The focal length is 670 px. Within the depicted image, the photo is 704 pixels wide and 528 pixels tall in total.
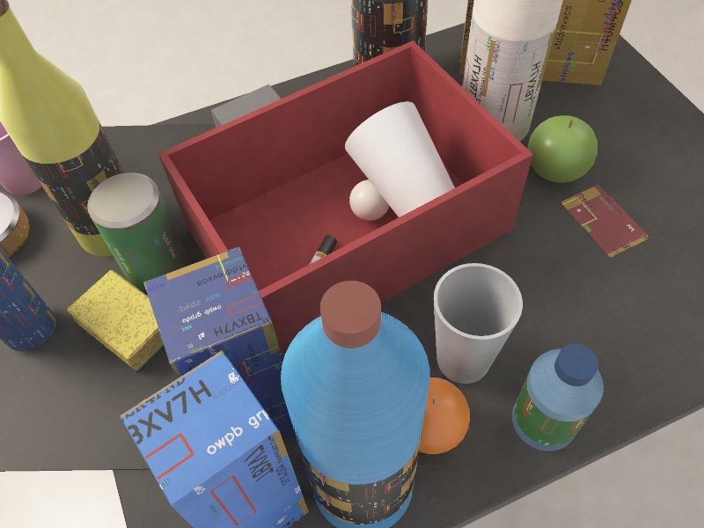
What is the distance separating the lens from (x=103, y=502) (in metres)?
1.210

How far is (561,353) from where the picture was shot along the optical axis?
51.6cm

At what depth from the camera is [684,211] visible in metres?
0.742

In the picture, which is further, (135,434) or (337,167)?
(337,167)

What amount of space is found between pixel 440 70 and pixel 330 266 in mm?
263

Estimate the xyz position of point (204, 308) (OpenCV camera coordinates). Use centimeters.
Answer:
(-9.9, 3.0, 45.0)

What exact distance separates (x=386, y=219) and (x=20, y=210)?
40.3 cm

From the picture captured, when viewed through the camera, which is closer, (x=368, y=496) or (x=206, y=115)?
(x=368, y=496)

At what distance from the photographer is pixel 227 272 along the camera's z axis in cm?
46.5

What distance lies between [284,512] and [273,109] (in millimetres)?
386

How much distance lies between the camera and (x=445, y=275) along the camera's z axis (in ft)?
1.867

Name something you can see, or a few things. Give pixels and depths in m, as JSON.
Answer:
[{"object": "can", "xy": [136, 227], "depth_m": 0.610}, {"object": "box", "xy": [216, 451], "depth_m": 0.399}, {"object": "sponge", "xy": [120, 320], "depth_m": 0.646}, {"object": "bottle", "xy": [558, 397], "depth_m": 0.525}]

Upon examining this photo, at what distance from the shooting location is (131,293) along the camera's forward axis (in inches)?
26.11

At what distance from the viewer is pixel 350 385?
1.148 feet

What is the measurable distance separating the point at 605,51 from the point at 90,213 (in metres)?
0.620

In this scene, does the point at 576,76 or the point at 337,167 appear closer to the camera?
the point at 337,167

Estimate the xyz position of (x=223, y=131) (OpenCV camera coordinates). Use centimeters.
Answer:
(-12.8, -13.2, 66.5)

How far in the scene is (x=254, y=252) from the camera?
0.725 meters
